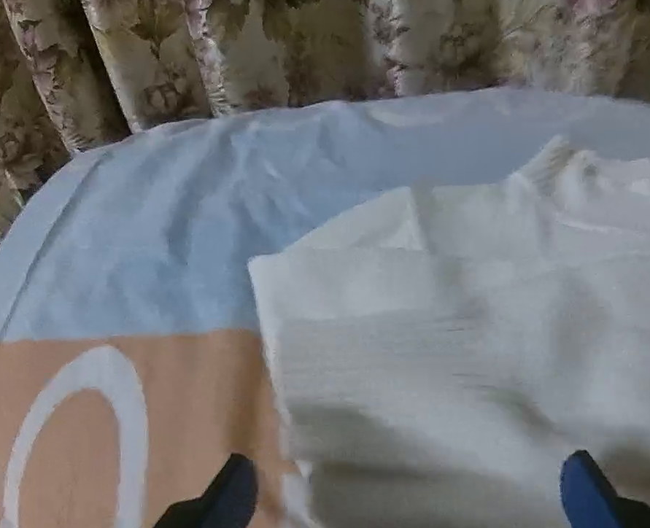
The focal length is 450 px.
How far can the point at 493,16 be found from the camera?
1.682 ft

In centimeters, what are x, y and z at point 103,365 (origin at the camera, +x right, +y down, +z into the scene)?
(-12.0, 4.9, 21.4)

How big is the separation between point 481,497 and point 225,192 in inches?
9.42

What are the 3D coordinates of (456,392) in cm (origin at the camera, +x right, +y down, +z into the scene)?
(4.9, 4.8, 15.9)

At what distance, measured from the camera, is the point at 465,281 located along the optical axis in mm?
196

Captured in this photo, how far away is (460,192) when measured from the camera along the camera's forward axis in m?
0.238

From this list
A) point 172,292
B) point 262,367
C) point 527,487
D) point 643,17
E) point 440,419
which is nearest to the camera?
point 527,487

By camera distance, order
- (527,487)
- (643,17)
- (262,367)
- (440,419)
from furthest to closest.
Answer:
(643,17), (262,367), (440,419), (527,487)

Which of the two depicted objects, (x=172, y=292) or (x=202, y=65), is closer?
(x=172, y=292)

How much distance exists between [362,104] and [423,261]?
19.5 centimetres

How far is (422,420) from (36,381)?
0.711 feet

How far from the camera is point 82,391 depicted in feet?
0.674

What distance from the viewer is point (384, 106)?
1.124 feet

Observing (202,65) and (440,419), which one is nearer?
(440,419)

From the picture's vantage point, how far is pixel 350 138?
1.033ft

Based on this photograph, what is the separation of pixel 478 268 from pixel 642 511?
0.144 m

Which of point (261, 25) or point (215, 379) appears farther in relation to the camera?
point (261, 25)

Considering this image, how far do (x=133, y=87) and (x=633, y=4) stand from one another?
24.78 inches

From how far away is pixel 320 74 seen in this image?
59.5 cm

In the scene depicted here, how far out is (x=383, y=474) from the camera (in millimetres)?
142

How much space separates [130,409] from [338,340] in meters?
0.106

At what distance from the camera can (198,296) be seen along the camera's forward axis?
233mm

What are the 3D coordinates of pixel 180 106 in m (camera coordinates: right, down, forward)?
(-0.219, -0.235, 0.616)
